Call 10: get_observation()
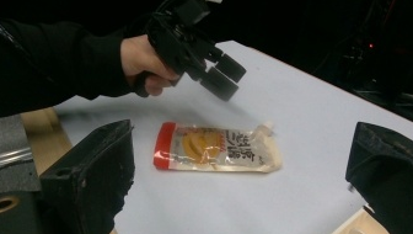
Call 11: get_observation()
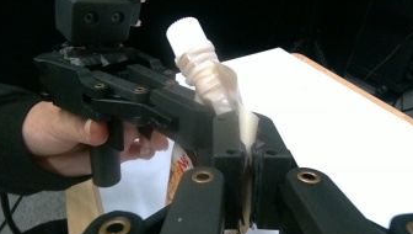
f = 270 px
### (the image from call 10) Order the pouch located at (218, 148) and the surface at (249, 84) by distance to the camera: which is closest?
The pouch located at (218, 148).

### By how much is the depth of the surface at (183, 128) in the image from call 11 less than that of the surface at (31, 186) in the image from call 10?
93.8 cm.

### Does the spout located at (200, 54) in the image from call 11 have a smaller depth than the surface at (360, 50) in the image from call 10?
Yes.

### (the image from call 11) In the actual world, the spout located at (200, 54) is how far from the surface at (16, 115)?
Approx. 17.3 cm.

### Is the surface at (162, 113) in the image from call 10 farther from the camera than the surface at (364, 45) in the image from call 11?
No.

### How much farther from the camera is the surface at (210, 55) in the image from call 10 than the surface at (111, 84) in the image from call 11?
20.7 cm.

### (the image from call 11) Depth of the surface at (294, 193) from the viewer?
Approx. 6.5 cm.

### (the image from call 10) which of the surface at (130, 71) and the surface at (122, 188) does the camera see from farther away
The surface at (130, 71).

